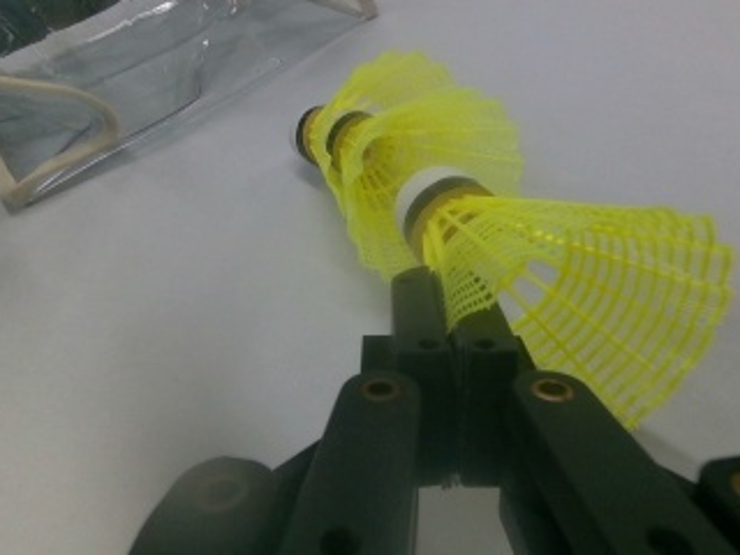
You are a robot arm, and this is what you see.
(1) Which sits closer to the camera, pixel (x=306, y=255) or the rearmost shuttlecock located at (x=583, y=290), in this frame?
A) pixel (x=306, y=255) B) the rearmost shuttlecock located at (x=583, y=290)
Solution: B
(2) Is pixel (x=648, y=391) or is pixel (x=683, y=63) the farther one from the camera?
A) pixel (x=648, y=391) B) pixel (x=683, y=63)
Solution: B
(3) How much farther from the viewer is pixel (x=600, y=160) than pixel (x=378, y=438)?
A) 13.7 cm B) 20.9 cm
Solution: A
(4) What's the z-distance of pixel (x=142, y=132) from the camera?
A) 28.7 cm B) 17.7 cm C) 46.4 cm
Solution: A
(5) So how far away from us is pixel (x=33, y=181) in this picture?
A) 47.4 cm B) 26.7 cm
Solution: B
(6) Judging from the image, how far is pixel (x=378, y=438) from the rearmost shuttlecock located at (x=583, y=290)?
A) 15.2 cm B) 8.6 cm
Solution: B
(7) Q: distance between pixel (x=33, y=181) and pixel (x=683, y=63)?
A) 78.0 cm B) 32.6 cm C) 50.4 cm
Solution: B
